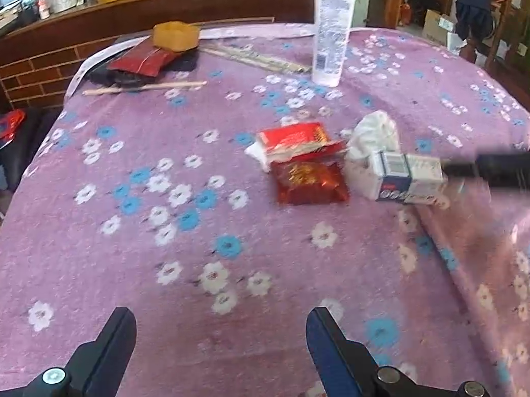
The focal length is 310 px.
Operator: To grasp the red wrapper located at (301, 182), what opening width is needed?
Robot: About 0.037 metres.
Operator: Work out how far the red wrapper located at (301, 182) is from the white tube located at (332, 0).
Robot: About 0.291 metres.
